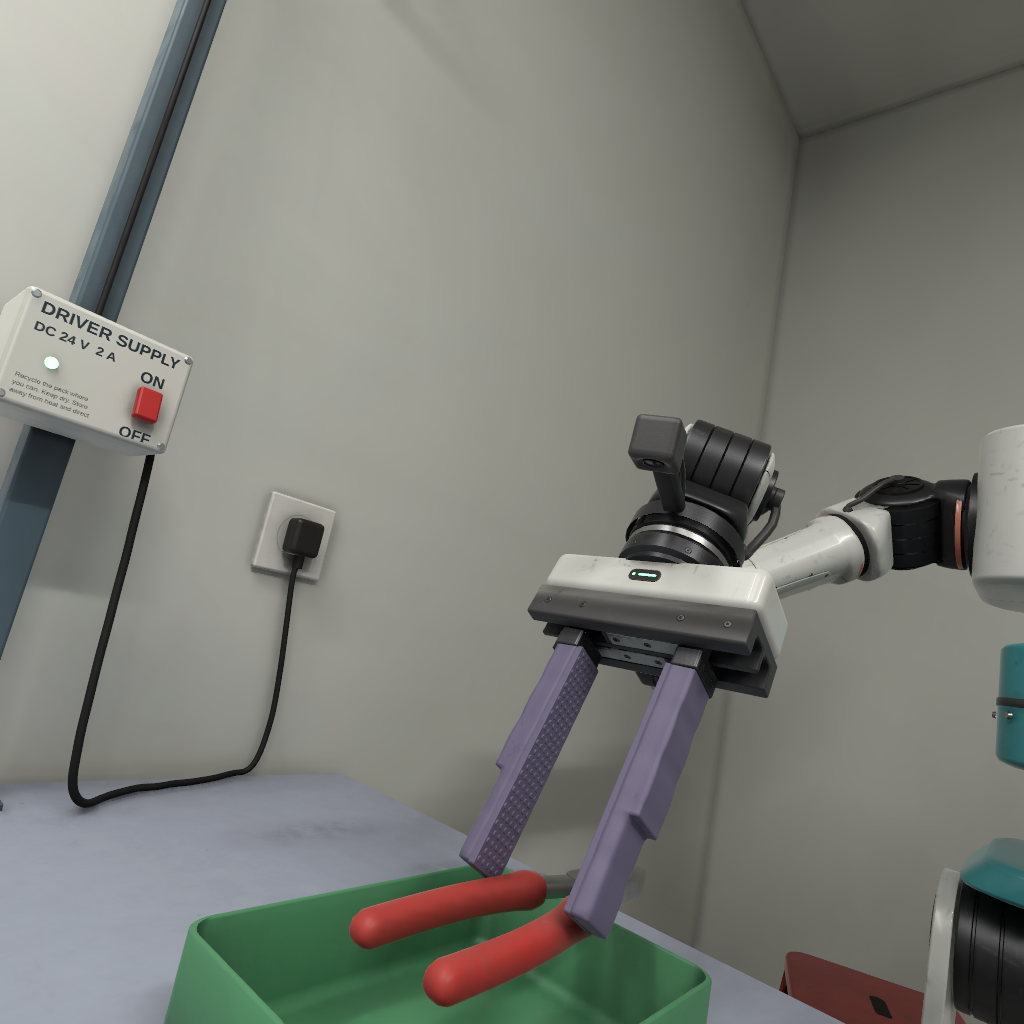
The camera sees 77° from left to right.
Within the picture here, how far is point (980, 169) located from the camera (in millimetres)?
1636

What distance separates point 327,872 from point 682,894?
1333mm

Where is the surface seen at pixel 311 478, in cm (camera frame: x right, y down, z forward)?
(-23.1, -3.9, 74.2)

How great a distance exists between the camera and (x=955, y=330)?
61.83 inches

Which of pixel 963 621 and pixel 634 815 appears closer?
pixel 634 815

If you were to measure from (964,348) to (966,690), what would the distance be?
80.2 cm

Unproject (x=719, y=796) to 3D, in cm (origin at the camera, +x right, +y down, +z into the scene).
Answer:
(52.2, 71.5, 162.0)

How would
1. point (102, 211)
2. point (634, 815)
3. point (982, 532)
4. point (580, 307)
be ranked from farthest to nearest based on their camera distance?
1. point (580, 307)
2. point (982, 532)
3. point (102, 211)
4. point (634, 815)

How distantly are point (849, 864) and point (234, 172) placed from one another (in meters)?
1.70

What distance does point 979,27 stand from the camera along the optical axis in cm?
157.6

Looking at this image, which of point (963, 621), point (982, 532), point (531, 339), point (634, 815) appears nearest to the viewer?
point (634, 815)

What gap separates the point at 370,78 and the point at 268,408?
0.44 meters

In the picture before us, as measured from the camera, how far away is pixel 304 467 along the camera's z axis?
735 millimetres

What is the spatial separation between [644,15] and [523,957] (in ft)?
5.15

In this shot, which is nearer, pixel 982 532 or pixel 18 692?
pixel 18 692

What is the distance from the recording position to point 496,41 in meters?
0.96

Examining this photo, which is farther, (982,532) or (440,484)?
(440,484)

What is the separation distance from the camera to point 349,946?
32.6 centimetres

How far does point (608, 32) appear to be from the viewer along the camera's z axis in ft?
3.88

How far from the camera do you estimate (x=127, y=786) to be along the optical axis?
21.95 inches

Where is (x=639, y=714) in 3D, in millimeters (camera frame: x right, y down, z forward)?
(264, 419, 1333)

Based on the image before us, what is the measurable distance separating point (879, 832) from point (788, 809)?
18.9 centimetres

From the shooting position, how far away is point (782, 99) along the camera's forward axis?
187.3cm
